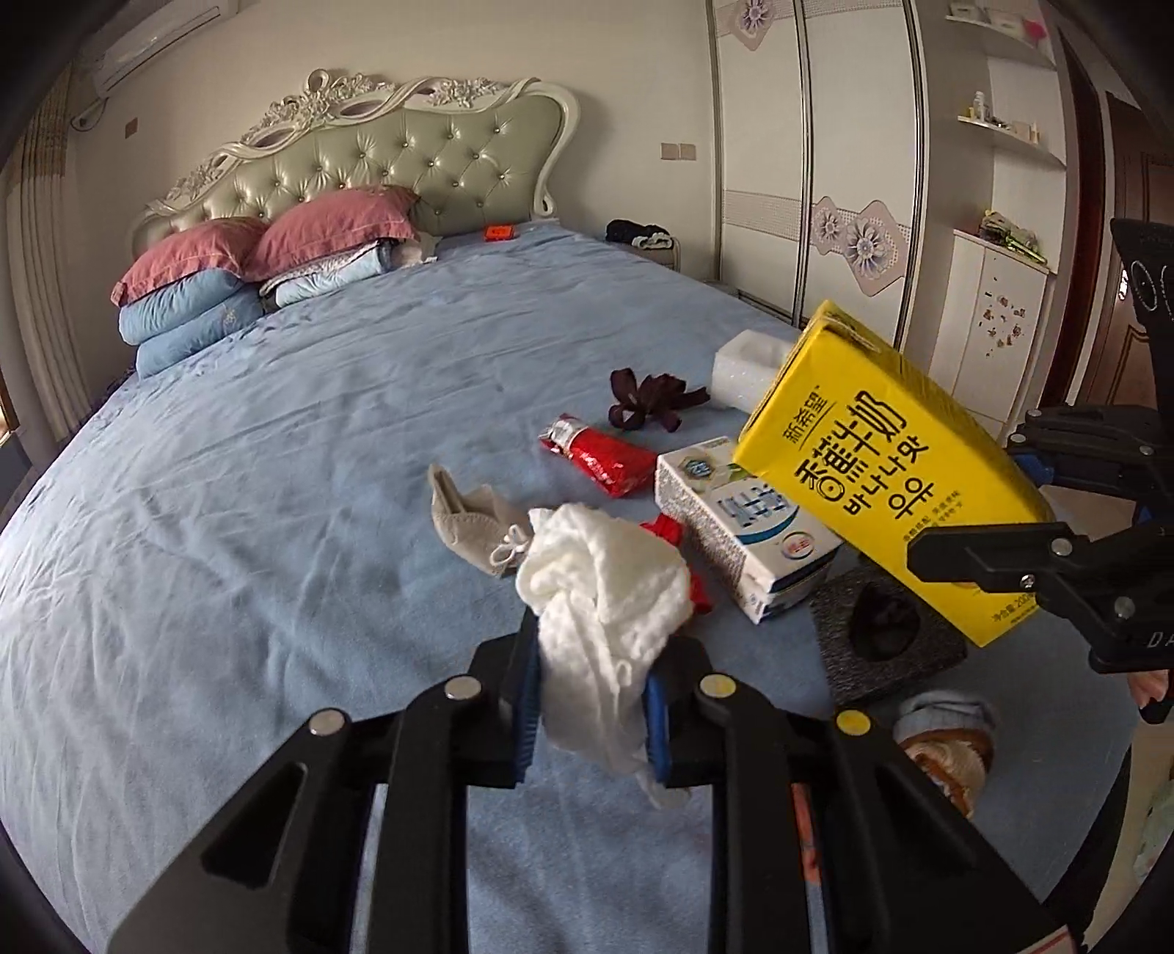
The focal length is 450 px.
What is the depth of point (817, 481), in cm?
11.3
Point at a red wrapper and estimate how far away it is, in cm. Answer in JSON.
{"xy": [617, 465], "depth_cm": 29.7}
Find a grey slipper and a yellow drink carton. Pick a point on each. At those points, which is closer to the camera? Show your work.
Grey slipper: pixel (478, 525), depth: about 25.2 cm
Yellow drink carton: pixel (850, 432), depth: about 10.2 cm
Comparison: 10.2 < 25.2
Answer: yellow drink carton
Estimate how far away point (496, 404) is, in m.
0.43
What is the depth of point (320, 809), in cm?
4.5
